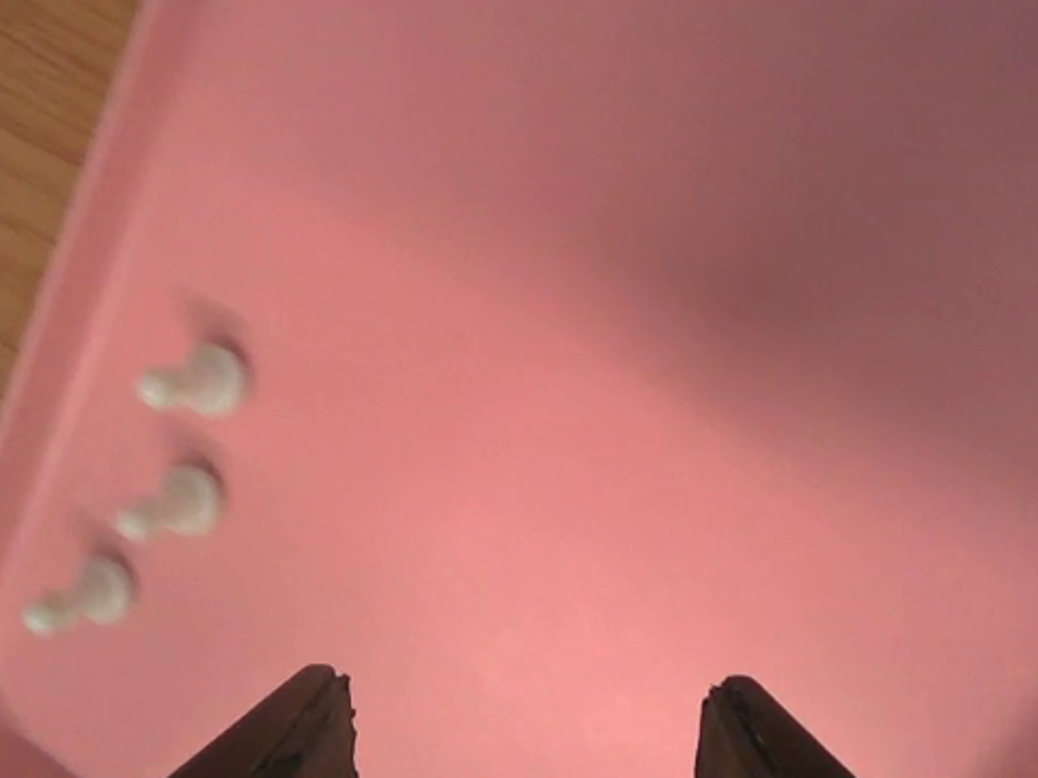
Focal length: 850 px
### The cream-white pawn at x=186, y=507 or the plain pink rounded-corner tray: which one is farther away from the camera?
the cream-white pawn

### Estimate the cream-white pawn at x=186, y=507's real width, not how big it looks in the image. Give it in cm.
approximately 1.3 cm

